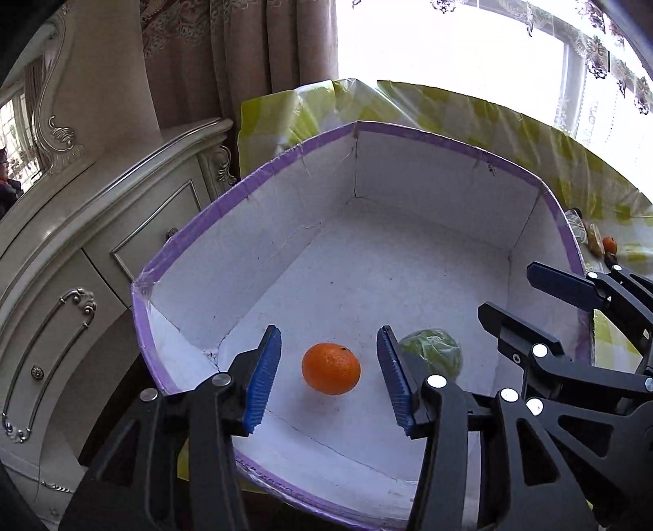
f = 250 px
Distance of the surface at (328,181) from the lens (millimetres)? 282 millimetres
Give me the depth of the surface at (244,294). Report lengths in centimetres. 22.5 centimetres
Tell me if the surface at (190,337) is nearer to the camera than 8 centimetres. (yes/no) no
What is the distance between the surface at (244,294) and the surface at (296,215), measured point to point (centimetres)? 9.9 centimetres
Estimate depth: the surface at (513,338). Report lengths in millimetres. 91 millimetres
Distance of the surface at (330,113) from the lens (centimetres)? 28.4 centimetres
